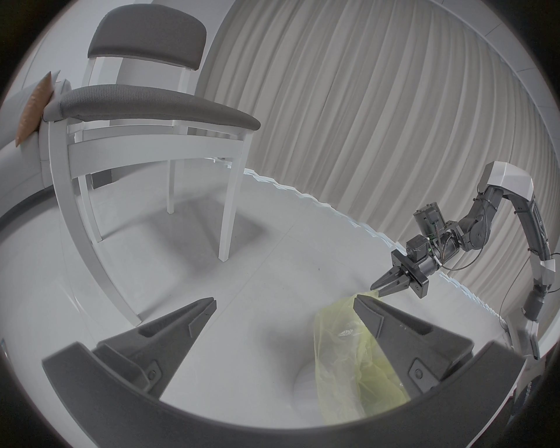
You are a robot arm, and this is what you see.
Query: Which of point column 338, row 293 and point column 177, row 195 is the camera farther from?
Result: point column 177, row 195
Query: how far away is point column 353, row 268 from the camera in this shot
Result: 0.710 m
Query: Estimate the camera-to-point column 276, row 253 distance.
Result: 0.631 m
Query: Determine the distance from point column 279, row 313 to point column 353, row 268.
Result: 0.482 m
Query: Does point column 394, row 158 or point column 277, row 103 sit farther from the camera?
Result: point column 277, row 103
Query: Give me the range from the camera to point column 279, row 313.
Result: 0.411 m
